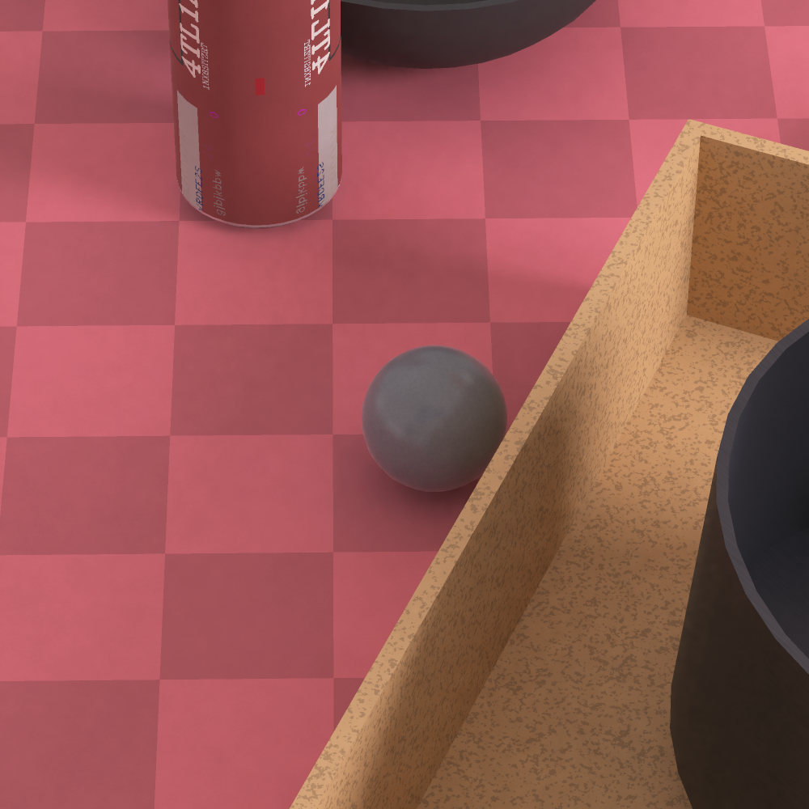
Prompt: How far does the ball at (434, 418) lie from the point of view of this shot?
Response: Close to 41.7 inches.

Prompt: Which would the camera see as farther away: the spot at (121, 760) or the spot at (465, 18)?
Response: The spot at (465, 18) lies farther out.

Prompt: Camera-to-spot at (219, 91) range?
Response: Roughly 44.5 inches.

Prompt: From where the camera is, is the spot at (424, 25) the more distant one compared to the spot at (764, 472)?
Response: Yep.

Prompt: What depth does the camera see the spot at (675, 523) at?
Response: About 42.3 inches.

